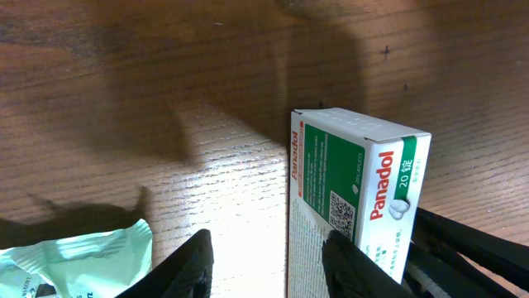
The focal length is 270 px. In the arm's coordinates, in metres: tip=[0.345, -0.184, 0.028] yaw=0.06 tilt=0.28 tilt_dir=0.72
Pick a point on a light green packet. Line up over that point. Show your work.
Light green packet: at (92, 264)
Where the gripper would land: (247, 197)
Offset right in the picture: about -0.064 m
Offset up in the picture: about -0.015 m
Picture right, in the arm's axes = (cos(yaw), sin(yaw)) = (cos(0.06), sin(0.06)) = (0.998, 0.060)
Picture up, in the arm's axes = (-sin(yaw), cos(yaw)) = (-0.060, 0.998)
Move = offset right * picture right + offset up * picture up = -0.064 * (0.998, 0.060) + (-0.015) * (-0.060, 0.998) = (-0.063, -0.019) m
Target = tip + move = (0.345, -0.184) + (-0.063, -0.019) = (0.282, -0.203) m
Length of the move = sqrt((-0.063)^2 + (-0.019)^2) = 0.066 m
Lined up before moving (within 0.02 m)? 0.066 >= 0.02, so no
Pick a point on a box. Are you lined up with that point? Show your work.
Box: at (359, 154)
Where the gripper would land: (247, 197)
Offset right in the picture: about 0.026 m
Offset up in the picture: about 0.035 m
Picture right, in the arm's axes = (cos(yaw), sin(yaw)) = (cos(0.06), sin(0.06)) = (0.998, 0.060)
Picture up, in the arm's axes = (-sin(yaw), cos(yaw)) = (-0.060, 0.998)
Move = offset right * picture right + offset up * picture up = 0.026 * (0.998, 0.060) + 0.035 * (-0.060, 0.998) = (0.024, 0.036) m
Target = tip + move = (0.345, -0.184) + (0.024, 0.036) = (0.369, -0.148) m
Length of the move = sqrt(0.024^2 + 0.036^2) = 0.043 m
Lined up (within 0.02 m)? 0.043 >= 0.02, so no
